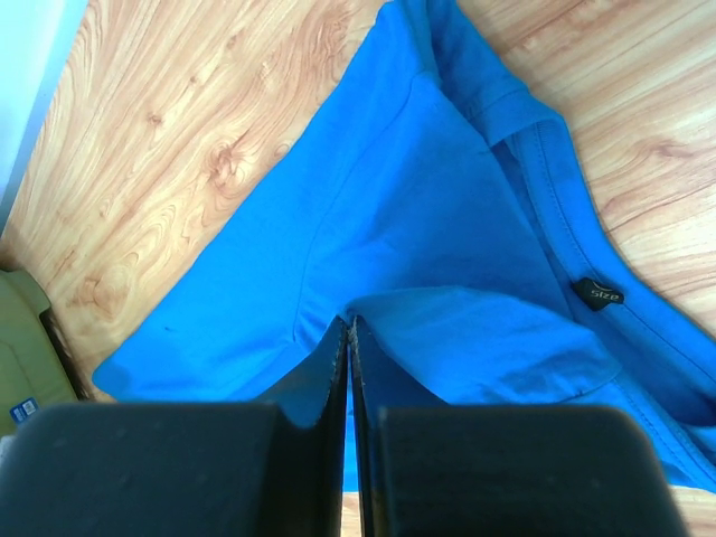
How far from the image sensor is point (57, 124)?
1.270 feet

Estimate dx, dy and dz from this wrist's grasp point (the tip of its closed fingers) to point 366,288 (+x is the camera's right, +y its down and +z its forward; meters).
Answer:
(0.009, -0.008, 0.107)

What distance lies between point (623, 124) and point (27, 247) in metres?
0.65

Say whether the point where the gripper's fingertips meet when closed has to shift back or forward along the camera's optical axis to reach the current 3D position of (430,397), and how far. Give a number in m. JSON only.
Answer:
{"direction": "back", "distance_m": 0.068}

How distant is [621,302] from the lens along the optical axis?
18.7 cm

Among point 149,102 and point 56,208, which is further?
point 56,208

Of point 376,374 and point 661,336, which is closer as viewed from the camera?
point 376,374

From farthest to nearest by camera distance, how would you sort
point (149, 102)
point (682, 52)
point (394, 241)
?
point (149, 102) → point (394, 241) → point (682, 52)

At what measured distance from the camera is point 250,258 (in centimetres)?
30.6

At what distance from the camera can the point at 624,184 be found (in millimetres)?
173

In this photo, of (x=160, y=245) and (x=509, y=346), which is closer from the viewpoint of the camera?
(x=509, y=346)

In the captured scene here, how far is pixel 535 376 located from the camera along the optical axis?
213mm

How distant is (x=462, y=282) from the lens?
22.1 centimetres

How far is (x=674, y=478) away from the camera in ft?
0.65

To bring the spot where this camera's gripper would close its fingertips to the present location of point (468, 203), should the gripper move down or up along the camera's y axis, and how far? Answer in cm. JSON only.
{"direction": "up", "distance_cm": 5.0}

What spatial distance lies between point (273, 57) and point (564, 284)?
0.19 m

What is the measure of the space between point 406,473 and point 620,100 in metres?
0.18

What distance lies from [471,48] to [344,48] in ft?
0.22

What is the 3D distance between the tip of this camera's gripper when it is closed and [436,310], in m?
0.08

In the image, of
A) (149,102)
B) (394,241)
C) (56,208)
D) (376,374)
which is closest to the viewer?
(376,374)

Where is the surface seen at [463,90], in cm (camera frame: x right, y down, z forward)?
(4.6, -7.4, 18.0)

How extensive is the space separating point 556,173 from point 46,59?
39.6cm

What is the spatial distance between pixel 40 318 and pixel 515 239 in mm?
648

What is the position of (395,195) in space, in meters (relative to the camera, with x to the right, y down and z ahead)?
(0.021, -0.035, 0.215)

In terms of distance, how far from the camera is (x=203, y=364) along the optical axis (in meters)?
0.41

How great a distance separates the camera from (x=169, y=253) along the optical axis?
0.37 metres

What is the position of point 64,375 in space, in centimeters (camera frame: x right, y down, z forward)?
(-40.9, 15.4, 60.6)
